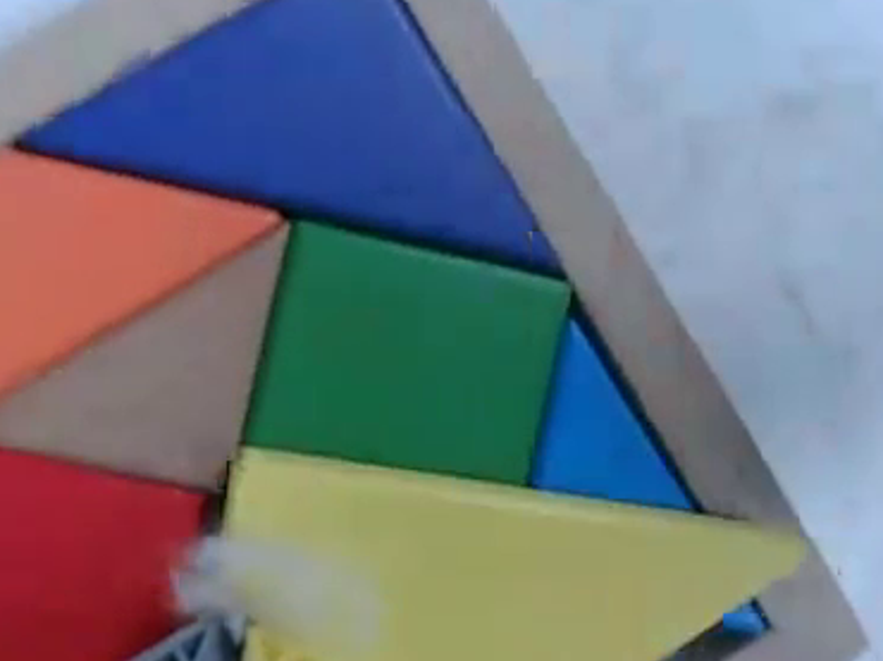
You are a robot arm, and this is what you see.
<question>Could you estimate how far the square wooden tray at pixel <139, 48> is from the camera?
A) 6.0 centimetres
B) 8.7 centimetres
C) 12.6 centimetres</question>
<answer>C)</answer>
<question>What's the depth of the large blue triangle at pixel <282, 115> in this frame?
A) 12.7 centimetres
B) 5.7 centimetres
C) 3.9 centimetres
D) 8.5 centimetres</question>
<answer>A)</answer>
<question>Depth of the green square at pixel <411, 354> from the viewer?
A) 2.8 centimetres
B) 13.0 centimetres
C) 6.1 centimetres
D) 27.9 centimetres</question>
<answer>B)</answer>
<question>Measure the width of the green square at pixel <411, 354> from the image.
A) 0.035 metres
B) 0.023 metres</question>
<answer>A)</answer>
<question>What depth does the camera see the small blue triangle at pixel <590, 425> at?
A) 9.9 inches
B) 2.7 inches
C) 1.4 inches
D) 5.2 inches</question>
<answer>D)</answer>
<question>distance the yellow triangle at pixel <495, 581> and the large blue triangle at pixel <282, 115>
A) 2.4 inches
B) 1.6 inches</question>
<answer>A)</answer>
